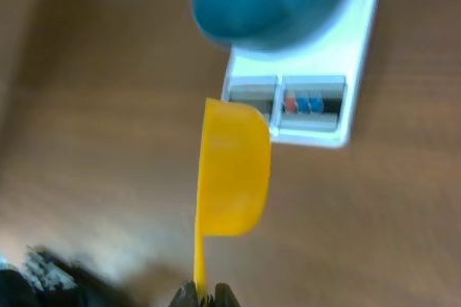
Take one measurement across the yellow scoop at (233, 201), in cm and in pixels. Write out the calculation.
Physical size: about 2.7 cm
Opposite edges: (197, 198), (263, 204)
Apparent size = sqrt((263 - 197)^2 + (204 - 198)^2) = 66 px
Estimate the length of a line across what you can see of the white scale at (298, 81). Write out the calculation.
Physical size: about 12.4 cm
Opposite edges: (234, 46), (361, 72)
Apparent size = sqrt((361 - 234)^2 + (72 - 46)^2) = 130 px
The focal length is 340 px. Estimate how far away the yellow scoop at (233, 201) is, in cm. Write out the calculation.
Depth = focal length * physical size / apparent size = 340 * 2.7 / 66 = 13.9 cm
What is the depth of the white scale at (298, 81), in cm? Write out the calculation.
Depth = focal length * physical size / apparent size = 340 * 12.4 / 130 = 32.4 cm
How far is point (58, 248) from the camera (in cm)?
60.2
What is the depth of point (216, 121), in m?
0.140
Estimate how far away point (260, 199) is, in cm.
13.7
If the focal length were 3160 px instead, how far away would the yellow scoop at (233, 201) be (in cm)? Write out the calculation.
Depth = focal length * physical size / apparent size = 3160 * 2.7 / 66 = 129.3 cm
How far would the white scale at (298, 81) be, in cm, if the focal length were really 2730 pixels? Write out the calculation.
Depth = focal length * physical size / apparent size = 2730 * 12.4 / 130 = 260.4 cm
